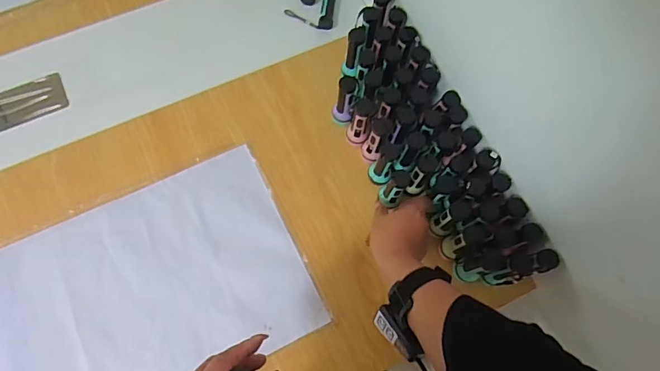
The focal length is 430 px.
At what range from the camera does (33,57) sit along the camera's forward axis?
71.6cm

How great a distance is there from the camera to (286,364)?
0.589 meters

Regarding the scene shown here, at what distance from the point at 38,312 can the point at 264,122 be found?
1.377ft

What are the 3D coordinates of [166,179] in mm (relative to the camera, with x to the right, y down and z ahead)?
(-252, -10, 666)

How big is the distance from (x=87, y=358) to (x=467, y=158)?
58.0 cm

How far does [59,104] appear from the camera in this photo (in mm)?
732

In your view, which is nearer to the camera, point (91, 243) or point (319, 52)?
point (91, 243)

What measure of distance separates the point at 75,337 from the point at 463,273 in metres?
0.540

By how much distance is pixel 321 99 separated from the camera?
712 millimetres

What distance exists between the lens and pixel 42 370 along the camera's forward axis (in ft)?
1.890

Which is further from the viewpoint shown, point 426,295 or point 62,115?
point 62,115

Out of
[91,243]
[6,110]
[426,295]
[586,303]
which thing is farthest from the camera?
[6,110]

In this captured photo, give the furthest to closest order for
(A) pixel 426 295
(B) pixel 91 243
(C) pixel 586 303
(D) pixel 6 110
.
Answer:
(D) pixel 6 110 → (B) pixel 91 243 → (C) pixel 586 303 → (A) pixel 426 295

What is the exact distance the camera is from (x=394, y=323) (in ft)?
1.652

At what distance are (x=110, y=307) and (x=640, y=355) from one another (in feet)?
2.171

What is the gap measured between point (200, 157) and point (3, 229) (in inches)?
11.68

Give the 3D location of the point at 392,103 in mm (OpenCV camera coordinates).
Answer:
(87, -116, 607)

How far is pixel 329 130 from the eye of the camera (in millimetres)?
695

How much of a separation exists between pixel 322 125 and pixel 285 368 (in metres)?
0.366

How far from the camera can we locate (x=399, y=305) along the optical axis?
0.475 meters

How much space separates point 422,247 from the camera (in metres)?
0.554

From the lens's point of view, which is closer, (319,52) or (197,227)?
(197,227)

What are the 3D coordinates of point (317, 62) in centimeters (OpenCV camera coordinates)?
(-2.1, -20.7, 72.9)
